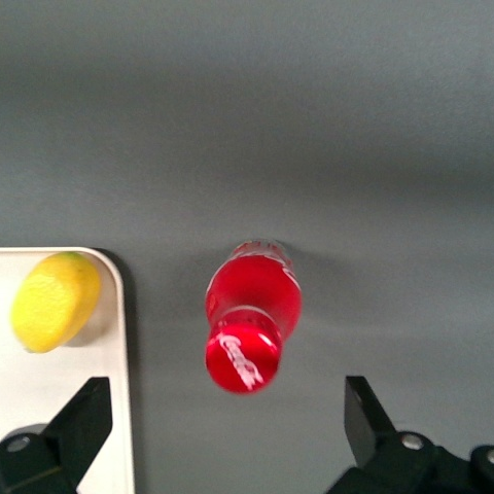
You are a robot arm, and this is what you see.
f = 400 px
Operator: how wide is the yellow lemon-like fruit, more than 100 mm?
[1] No
[2] Yes
Robot: [1] No
Operator: How much distance separates the camera from the yellow lemon-like fruit?
[1] 1175 mm
[2] 267 mm
[3] 127 mm
[4] 560 mm
Robot: [2] 267 mm
